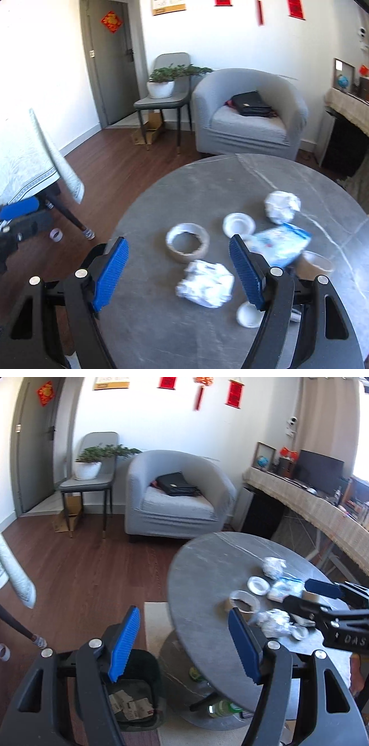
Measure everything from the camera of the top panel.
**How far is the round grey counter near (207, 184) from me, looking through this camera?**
roughly 11.7 in

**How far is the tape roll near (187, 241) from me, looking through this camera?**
roughly 8.5 in

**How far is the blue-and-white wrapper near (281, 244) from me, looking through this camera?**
roughly 6.4 in

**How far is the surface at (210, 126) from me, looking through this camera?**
roughly 40.5 in

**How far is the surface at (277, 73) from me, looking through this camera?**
roughly 43.1 in

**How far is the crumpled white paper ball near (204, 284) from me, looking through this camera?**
roughly 5.6 in

